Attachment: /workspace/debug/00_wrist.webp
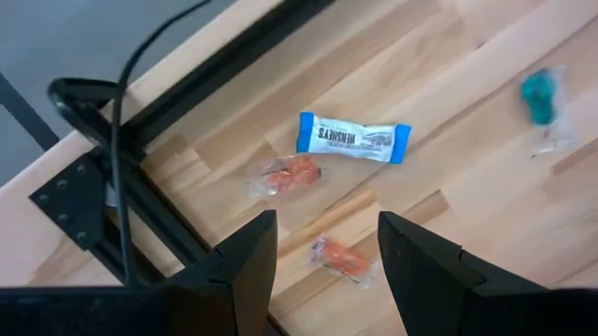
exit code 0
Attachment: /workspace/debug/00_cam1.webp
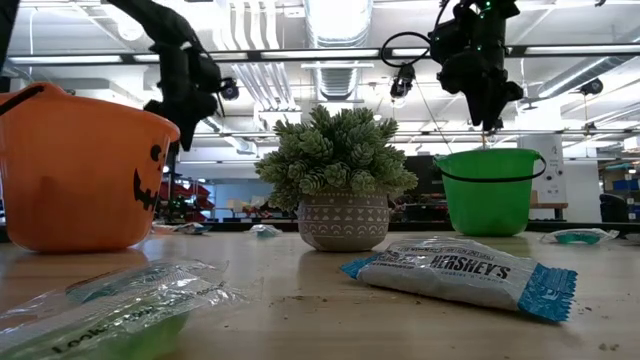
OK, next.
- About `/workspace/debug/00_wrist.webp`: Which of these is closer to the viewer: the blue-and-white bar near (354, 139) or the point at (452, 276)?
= point at (452, 276)
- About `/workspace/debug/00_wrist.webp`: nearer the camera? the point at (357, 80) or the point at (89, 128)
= point at (89, 128)
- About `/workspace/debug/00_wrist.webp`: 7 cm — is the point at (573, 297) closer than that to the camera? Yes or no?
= yes
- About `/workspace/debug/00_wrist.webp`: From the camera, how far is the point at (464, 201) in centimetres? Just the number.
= 28.0
